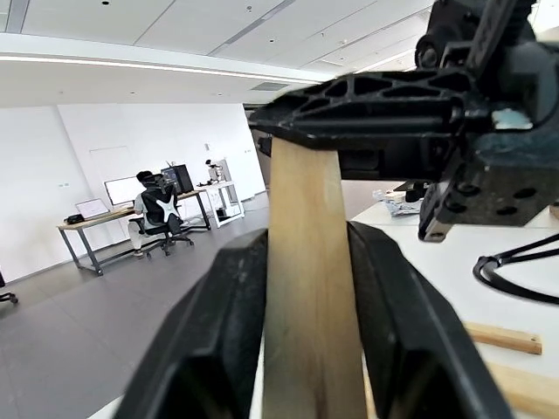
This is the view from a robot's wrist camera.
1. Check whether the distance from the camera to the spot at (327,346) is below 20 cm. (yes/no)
yes
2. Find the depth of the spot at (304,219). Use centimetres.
9.0 cm
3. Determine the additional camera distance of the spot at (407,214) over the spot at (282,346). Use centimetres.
69.3 cm
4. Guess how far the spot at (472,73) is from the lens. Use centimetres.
9.8 cm
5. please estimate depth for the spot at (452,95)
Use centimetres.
9.1 cm
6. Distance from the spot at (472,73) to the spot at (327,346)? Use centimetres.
10.9 cm
